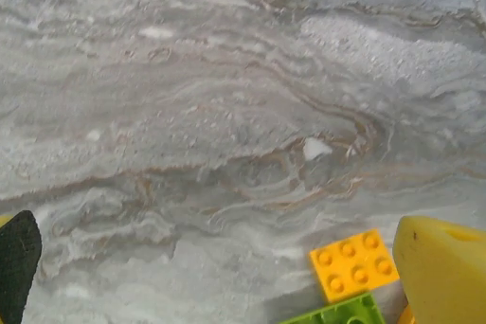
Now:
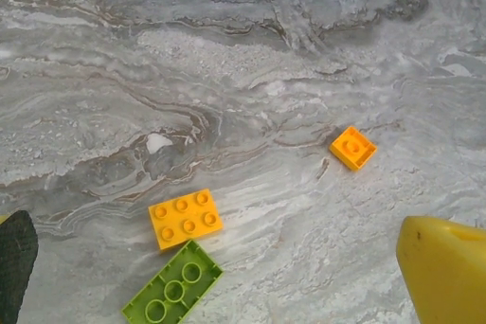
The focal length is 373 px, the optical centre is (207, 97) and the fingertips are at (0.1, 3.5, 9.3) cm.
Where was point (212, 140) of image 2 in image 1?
[379, 155]
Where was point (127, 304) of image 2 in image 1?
out of view
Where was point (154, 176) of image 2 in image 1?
[309, 187]
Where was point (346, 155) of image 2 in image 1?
out of view
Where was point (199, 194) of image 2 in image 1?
[368, 236]
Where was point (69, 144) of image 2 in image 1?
[223, 137]
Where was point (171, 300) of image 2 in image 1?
out of view
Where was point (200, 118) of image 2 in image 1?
[366, 127]
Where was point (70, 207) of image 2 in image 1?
[220, 204]
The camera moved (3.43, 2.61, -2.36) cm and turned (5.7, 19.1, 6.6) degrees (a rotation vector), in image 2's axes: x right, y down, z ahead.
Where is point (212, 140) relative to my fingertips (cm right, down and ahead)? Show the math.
Same point in image 1: (379, 155)
Lens distortion: small
Without the rotation = (379, 155) rotated by (-5.7, -19.1, -6.6) degrees = (253, 175)
Parallax in x = 253 - 212 = 41 px
Pixels from centre = 253 - 207 = 46 px
Depth = (focal length × move right - pixels from centre × move ahead) / parallax = (373 × 3.43 - 46 × (-2.36)) / 41 = (1279.39 - (-108.56)) / 41 = 1387.95 / 41 = 33.9 cm
Right of the camera = (x - centre x) × depth / focal length = (212 - 207) × 33.9 / 373 = 0.5 cm
Down from the camera = (y - centre y) × depth / focal length = (140 - 97) × 33.9 / 373 = 3.9 cm
From the fingertips = (right, down, depth) - fingertips = (0.5, 3.9, 33.9) - (0.1, 3.5, 9.3) = (0.4, 0.4, 24.6) cm
Between the fingers? no
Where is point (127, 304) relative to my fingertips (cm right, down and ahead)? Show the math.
Same point in image 1: out of view, so can't triangulate
Depth ≈ 23.0 cm
Right of the camera ≈ -5.0 cm
Down from the camera ≈ 12.9 cm
From the fingertips = (right, down, depth) - fingertips = (-5.0, 12.9, 23.0) - (0.1, 3.5, 9.3) = (-5.1, 9.4, 13.7) cm
Between the fingers? no
